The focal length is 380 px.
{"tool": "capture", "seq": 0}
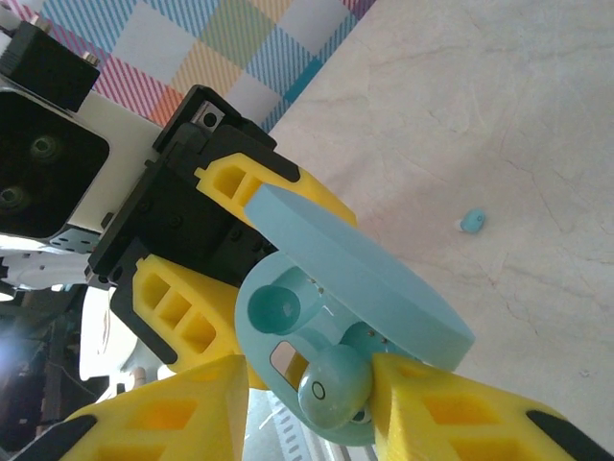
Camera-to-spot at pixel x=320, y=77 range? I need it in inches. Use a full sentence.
Along the camera's viewing axis, the spot at pixel x=320, y=77 is 23.0 in out.
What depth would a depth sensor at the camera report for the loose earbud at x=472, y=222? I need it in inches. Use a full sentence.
Relative to the camera, the loose earbud at x=472, y=222 sits at a depth of 13.4 in.
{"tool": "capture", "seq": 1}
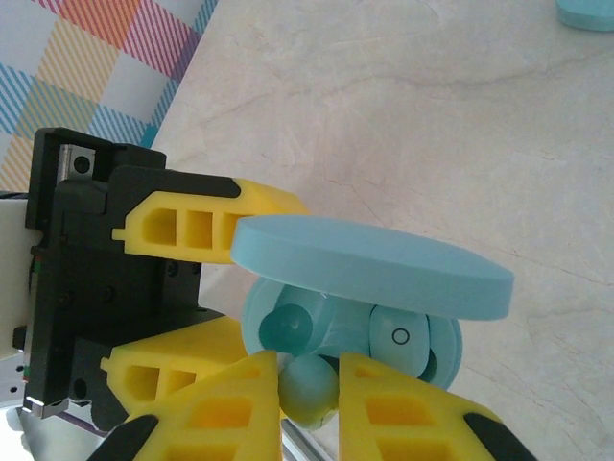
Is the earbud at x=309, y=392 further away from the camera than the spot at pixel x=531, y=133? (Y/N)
N
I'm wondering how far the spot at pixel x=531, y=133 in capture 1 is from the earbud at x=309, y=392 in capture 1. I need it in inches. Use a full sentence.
Going straight from the earbud at x=309, y=392 in capture 1 to the spot at pixel x=531, y=133 in capture 1 covers 12.3 in.
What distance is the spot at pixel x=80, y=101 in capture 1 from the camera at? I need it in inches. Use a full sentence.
Measured from the camera, the spot at pixel x=80, y=101 in capture 1 is 22.0 in away.
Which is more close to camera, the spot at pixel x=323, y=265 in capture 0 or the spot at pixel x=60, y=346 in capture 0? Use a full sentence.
When the spot at pixel x=323, y=265 in capture 0 and the spot at pixel x=60, y=346 in capture 0 are compared by distance to the camera, the closer is the spot at pixel x=323, y=265 in capture 0.
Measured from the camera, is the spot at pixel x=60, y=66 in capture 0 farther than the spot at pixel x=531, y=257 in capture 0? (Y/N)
N
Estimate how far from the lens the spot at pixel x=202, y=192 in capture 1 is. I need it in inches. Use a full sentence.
The z-distance from the camera to the spot at pixel x=202, y=192 in capture 1 is 4.2 in.
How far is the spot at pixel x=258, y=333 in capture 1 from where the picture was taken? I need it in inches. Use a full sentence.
From the lens, the spot at pixel x=258, y=333 in capture 1 is about 4.0 in away.
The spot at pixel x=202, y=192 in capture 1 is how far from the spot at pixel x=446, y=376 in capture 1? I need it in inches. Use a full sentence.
The actual distance between the spot at pixel x=446, y=376 in capture 1 and the spot at pixel x=202, y=192 in capture 1 is close to 3.2 in.
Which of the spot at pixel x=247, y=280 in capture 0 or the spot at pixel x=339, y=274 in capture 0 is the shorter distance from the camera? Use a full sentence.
Between the spot at pixel x=247, y=280 in capture 0 and the spot at pixel x=339, y=274 in capture 0, the one closer to the camera is the spot at pixel x=339, y=274 in capture 0.
